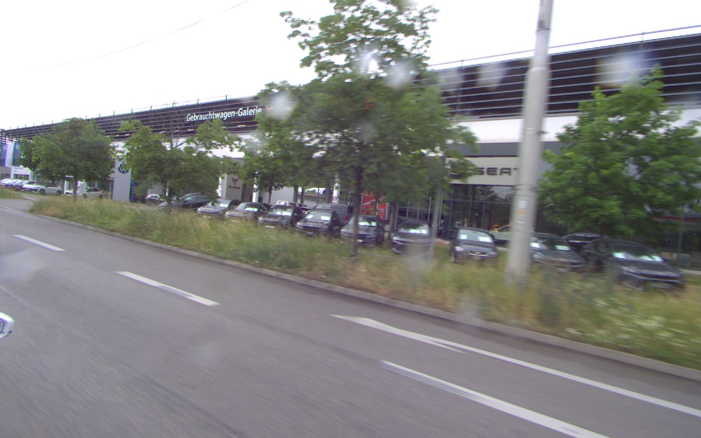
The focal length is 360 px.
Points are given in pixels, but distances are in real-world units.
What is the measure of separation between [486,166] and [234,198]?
64.1 ft

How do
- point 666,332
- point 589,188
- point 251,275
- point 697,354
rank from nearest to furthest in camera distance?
1. point 697,354
2. point 666,332
3. point 251,275
4. point 589,188

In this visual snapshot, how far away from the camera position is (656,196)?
13055 mm

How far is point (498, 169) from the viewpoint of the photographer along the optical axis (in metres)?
24.6

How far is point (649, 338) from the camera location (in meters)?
5.78

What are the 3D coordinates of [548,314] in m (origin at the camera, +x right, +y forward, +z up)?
(3.53, 6.46, -1.47)

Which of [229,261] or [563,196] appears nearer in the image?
[229,261]

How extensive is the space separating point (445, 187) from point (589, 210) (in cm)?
752

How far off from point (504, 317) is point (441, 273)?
1592 millimetres

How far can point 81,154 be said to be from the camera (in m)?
19.8

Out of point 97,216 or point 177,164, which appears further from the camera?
point 97,216

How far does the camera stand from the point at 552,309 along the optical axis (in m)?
6.58

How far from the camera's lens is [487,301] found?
731 cm

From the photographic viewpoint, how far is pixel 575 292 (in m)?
7.57

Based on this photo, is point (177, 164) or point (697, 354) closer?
point (697, 354)

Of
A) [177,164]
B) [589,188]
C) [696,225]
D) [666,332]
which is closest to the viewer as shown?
[666,332]

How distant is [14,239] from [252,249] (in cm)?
635

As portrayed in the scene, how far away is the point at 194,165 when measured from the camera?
616 inches

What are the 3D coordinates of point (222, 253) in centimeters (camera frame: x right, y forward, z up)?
(-406, 1126, -75)

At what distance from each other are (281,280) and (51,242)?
692 centimetres

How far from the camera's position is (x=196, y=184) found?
15.5 metres

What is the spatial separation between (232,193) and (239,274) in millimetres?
21467

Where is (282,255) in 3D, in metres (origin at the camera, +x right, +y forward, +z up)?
(-1.99, 10.30, -0.73)
